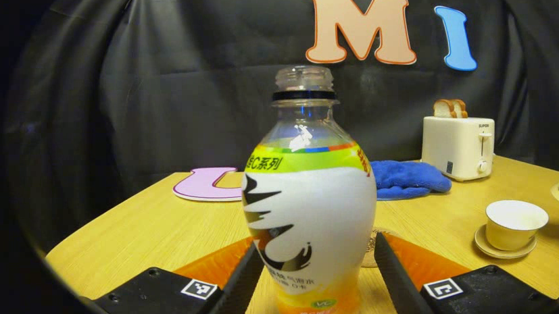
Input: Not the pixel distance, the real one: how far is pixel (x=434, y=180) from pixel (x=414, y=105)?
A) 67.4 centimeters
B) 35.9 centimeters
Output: B) 35.9 centimeters
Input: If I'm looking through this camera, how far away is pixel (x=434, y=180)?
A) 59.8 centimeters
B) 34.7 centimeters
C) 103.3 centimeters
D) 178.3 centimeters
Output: B) 34.7 centimeters
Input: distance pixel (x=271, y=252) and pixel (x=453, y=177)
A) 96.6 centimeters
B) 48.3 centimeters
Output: B) 48.3 centimeters
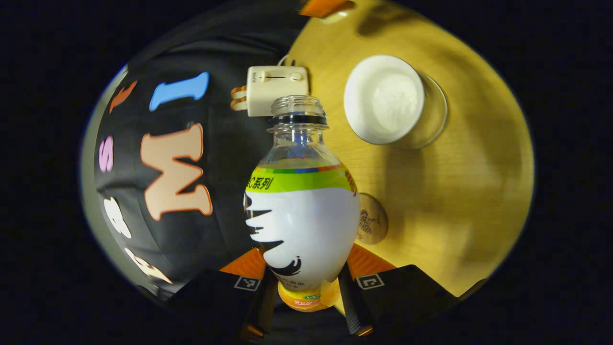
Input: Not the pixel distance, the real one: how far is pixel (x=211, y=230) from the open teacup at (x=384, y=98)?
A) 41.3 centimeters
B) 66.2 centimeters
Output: B) 66.2 centimeters
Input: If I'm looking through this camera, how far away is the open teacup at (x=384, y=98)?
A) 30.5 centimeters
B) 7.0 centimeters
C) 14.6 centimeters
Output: C) 14.6 centimeters
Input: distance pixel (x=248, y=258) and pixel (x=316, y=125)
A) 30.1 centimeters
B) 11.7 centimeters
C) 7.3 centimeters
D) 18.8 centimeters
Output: B) 11.7 centimeters
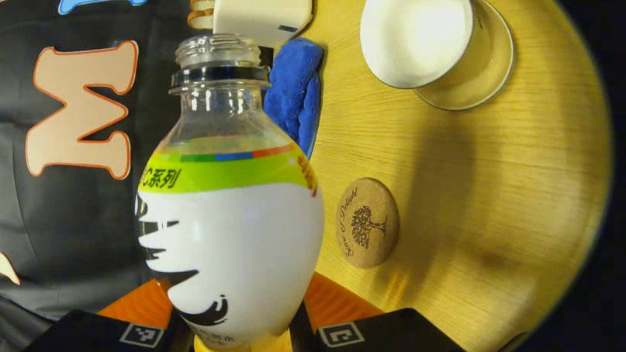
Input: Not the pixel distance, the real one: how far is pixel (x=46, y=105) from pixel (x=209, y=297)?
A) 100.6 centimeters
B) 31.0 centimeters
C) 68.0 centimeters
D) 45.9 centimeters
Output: C) 68.0 centimeters
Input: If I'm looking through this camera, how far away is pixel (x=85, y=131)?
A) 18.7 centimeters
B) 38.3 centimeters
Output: B) 38.3 centimeters
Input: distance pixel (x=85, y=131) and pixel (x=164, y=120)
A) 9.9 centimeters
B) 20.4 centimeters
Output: B) 20.4 centimeters
